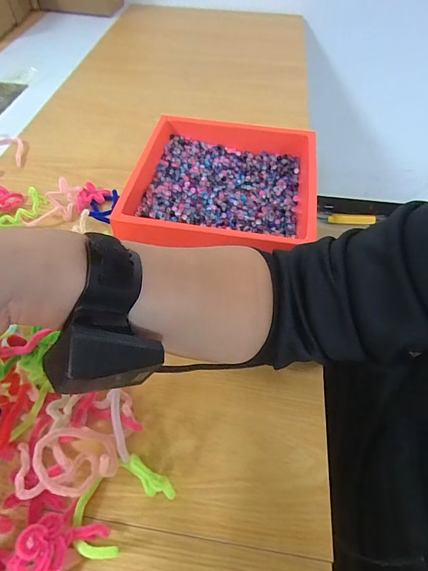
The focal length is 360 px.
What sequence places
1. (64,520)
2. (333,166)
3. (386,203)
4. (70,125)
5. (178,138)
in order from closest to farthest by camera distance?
(64,520) < (178,138) < (70,125) < (333,166) < (386,203)

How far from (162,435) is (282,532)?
120mm

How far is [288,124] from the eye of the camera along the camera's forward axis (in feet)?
2.24

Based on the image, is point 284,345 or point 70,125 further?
point 70,125

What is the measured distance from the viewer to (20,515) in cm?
29.1

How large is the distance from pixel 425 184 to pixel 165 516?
1702mm

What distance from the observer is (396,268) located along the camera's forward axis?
0.787 ft

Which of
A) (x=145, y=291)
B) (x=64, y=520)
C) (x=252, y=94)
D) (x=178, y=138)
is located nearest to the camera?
(x=145, y=291)

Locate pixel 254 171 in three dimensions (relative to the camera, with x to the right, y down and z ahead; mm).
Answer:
(61, -171, 531)

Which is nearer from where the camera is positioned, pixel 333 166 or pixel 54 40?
pixel 54 40

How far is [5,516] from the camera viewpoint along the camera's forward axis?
0.29m

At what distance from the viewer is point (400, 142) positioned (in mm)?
1365

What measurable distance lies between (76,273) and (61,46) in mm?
864

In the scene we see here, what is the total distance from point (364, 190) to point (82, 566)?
167.4 centimetres

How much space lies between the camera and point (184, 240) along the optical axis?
0.40 metres

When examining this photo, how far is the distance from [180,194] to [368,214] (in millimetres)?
1401

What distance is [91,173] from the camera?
1.767 ft

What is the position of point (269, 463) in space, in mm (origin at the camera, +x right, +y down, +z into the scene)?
(48, 152, 318)

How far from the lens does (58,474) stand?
0.29 meters

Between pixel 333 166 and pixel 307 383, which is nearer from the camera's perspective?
pixel 307 383

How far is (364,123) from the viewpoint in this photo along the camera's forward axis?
4.143ft

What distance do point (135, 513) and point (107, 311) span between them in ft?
0.59

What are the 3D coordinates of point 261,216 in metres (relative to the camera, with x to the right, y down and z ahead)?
(0.063, -0.093, 0.475)
